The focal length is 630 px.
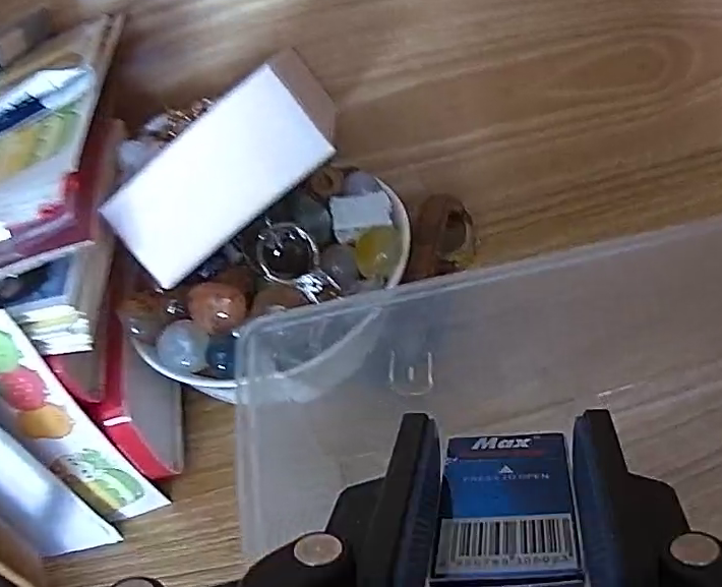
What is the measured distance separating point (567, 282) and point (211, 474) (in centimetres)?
15.1

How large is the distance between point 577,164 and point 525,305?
143 mm

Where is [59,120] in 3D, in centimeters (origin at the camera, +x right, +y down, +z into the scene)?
(-8.5, -4.5, 15.3)

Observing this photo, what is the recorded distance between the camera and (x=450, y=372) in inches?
7.64

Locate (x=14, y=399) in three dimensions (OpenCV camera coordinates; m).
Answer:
(-0.110, 0.032, 0.172)

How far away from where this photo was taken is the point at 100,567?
0.699 ft

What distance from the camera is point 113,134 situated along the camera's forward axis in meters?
0.211

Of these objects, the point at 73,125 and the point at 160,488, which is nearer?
the point at 73,125

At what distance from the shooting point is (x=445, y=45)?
240 mm

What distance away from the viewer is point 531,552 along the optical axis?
0.308ft

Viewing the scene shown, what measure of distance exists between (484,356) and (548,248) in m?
0.106

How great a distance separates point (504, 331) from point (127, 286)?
0.131 metres

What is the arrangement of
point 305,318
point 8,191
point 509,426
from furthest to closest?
point 509,426, point 305,318, point 8,191

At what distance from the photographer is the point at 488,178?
28.6 cm

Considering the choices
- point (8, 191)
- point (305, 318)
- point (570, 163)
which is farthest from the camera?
point (570, 163)

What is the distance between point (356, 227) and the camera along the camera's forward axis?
218 millimetres

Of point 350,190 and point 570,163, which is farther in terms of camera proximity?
point 570,163

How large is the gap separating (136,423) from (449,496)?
5.05 inches

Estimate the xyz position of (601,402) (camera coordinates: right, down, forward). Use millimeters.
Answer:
(86, 40, 212)

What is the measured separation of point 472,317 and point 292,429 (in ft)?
0.217

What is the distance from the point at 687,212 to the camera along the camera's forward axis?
10.77 inches

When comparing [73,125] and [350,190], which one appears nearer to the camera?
[73,125]

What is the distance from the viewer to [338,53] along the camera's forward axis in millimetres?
236
